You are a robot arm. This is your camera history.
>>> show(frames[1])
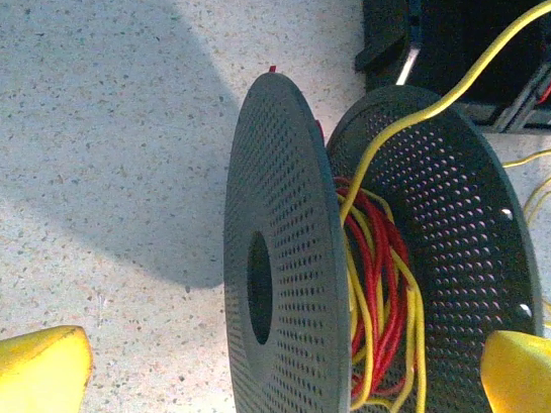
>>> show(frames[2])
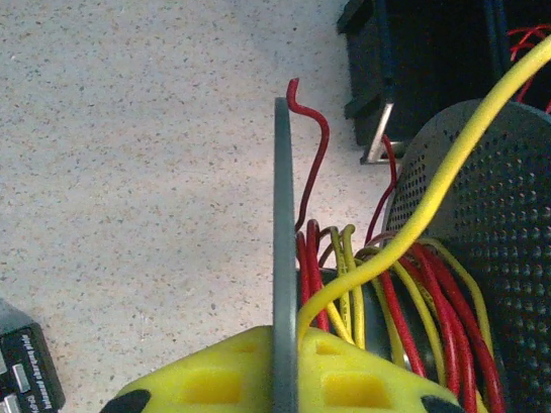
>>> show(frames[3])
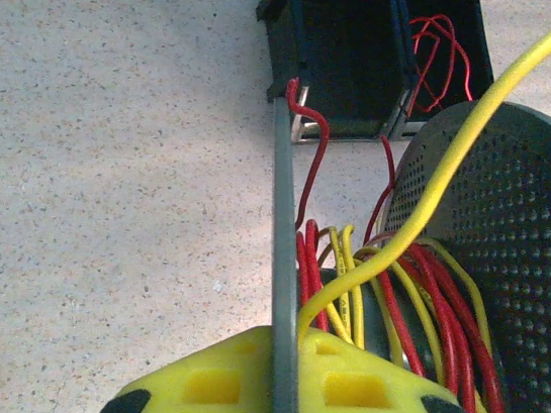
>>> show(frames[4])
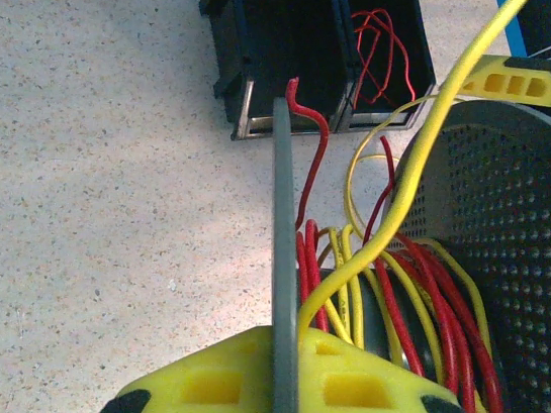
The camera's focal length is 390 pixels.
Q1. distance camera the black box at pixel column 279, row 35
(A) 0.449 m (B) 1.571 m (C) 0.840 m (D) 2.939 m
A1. A

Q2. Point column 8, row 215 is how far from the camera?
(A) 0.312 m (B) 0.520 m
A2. A

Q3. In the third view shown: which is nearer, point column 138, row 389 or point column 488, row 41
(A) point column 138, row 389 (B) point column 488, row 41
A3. A

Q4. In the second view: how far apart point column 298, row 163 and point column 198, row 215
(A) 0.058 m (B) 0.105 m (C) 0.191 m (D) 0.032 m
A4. B

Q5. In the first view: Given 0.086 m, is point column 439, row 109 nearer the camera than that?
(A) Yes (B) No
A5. B

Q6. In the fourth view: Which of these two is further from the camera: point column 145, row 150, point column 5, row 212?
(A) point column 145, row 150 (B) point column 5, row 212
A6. A

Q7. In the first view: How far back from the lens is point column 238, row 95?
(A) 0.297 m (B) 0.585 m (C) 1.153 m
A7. A

